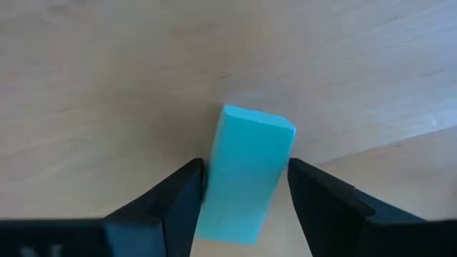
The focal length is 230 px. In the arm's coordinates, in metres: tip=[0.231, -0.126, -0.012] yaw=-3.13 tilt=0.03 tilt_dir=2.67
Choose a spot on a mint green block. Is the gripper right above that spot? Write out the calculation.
Mint green block: at (246, 175)
Going straight down, the gripper lands at: (249, 167)
Offset right in the image ≈ -0.002 m
Offset up in the image ≈ 0.004 m
Image right, in the arm's axes = (cos(yaw), sin(yaw)) = (cos(-3.13), sin(-3.13)) = (-1.000, -0.012)
Image up, in the arm's axes = (-sin(yaw), cos(yaw)) = (0.012, -1.000)
Move = offset right × image right + offset up × image up = -0.002 × (-1.000, -0.012) + 0.004 × (0.012, -1.000) = (0.002, -0.004) m
New position = tip + move = (0.231, -0.126) + (0.002, -0.004) = (0.233, -0.130) m
Distance to move = √(0.002² + (-0.004)²) = 0.004 m
Lined up (within 0.02 m)? 0.004 < 0.02, so yes
